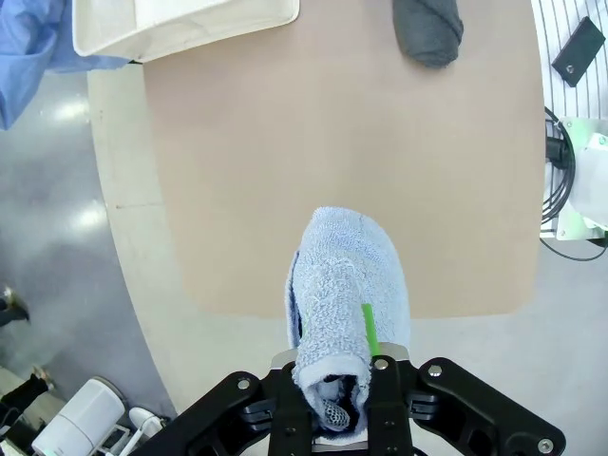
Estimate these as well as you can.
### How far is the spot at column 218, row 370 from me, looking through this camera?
Approx. 186.5 centimeters.

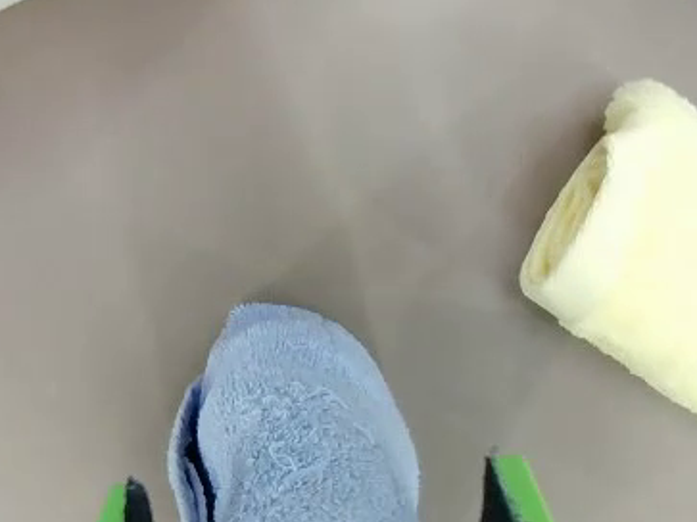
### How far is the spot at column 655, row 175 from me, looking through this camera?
Approx. 20.1 centimeters.

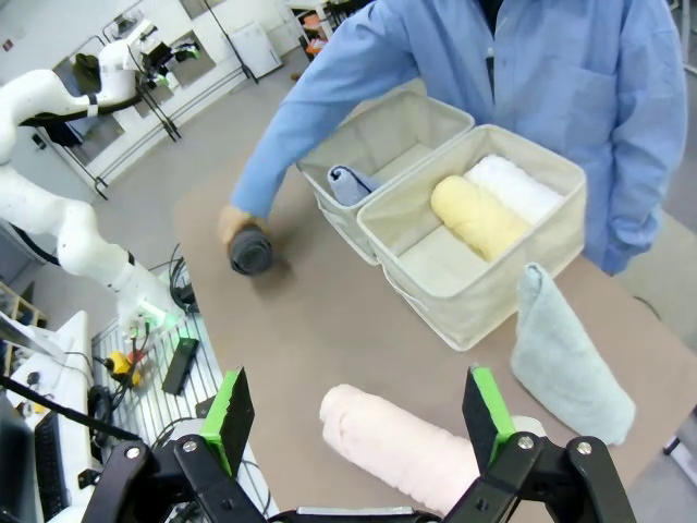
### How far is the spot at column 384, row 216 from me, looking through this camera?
Approx. 60.8 centimeters.

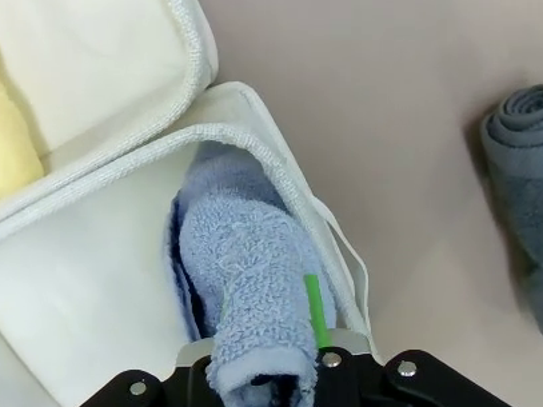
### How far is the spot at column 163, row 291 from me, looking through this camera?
Approx. 34.1 centimeters.

